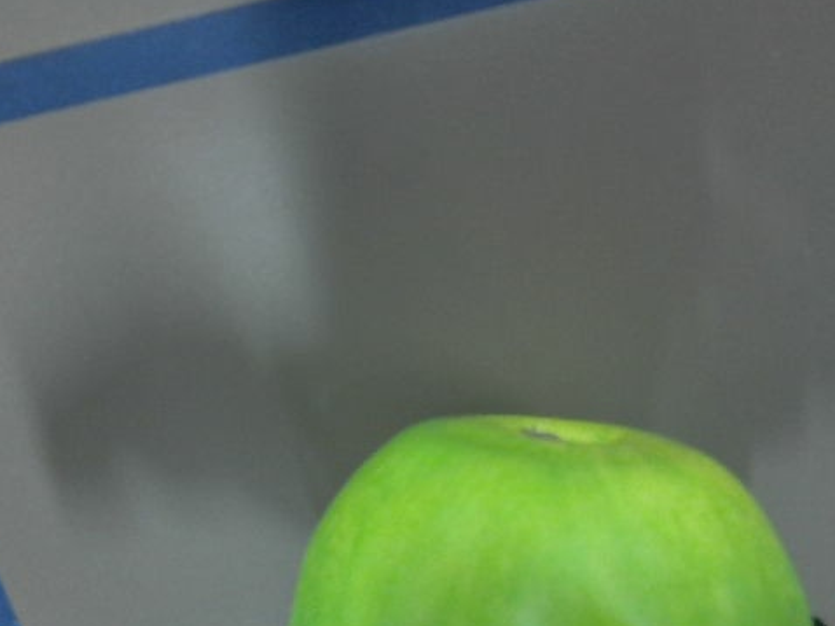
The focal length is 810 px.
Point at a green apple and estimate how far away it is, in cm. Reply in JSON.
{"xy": [526, 588], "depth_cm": 12.4}
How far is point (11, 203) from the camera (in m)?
0.14
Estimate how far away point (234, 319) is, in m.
0.15
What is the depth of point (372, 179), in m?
0.14
